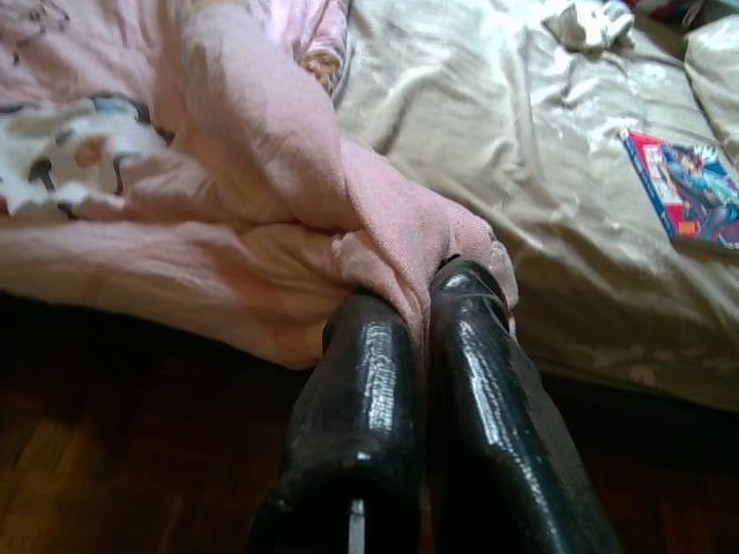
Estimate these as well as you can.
Does the surface at (321,181) appear deeper in the image than the surface at (669,137)?
No.
What's the camera depth reading for the surface at (701,337)? Tell me briefly.
The depth is 58.5cm.
I need to know which is nearer the camera, the surface at (104,229) or the surface at (661,274). Tell me briefly.
The surface at (104,229), by the look of it.
Depth comparison between the surface at (23,32) and the surface at (574,253): which is farther? Tell me briefly.
That's the surface at (574,253).
Not the pixel distance, the real one: how far is the surface at (661,274) from the surface at (701,337)? Tell me briefly.
It's about 10.0cm.
